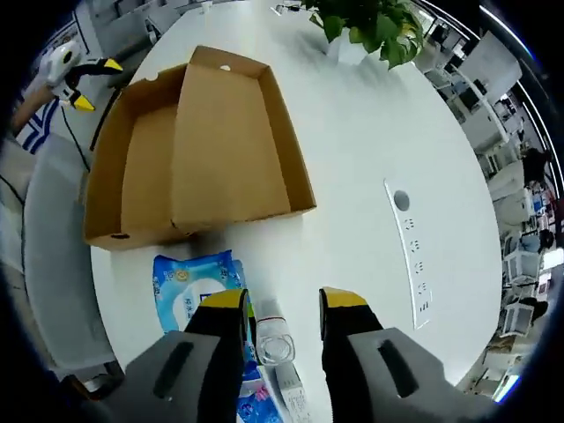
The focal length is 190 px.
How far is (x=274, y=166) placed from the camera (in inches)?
10.21

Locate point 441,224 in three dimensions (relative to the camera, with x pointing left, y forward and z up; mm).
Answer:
(-337, 289, -34)

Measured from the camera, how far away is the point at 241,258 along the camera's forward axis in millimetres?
237

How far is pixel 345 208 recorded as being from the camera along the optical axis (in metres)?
0.27

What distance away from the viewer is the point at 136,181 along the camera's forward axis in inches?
9.65

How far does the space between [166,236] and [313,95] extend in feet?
1.22

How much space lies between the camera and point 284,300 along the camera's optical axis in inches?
8.97

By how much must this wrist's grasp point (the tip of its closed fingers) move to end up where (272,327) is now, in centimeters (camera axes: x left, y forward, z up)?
(2.0, 0.3, -4.3)

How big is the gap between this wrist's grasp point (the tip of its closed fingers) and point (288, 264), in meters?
0.12

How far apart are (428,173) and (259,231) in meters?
0.39

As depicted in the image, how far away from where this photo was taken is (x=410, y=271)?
255 mm

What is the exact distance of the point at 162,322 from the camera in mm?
161

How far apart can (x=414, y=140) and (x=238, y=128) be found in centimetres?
39.7

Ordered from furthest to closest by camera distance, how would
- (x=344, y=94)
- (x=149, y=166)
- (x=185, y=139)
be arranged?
(x=344, y=94) → (x=149, y=166) → (x=185, y=139)

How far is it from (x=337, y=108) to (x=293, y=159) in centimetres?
19.2

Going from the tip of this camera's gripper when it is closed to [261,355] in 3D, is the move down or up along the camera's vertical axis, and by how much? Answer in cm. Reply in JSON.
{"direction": "down", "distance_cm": 5.4}

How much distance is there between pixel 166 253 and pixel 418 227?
42.5 cm

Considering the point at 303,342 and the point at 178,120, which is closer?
the point at 178,120

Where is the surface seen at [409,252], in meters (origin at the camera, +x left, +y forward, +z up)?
(-0.221, 0.264, -0.077)

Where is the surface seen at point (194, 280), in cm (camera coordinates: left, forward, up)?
(10.3, 18.6, -8.4)

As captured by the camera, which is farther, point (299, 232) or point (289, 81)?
point (289, 81)

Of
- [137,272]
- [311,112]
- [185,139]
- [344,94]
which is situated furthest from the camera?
[344,94]

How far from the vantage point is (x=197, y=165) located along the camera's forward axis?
18.8cm

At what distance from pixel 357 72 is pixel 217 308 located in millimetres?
596

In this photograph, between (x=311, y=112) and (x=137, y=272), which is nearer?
(x=137, y=272)

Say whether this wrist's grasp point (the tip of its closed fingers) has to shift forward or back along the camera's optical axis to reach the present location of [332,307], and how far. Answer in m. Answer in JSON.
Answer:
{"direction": "back", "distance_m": 0.044}

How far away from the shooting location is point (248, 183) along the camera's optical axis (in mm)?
222
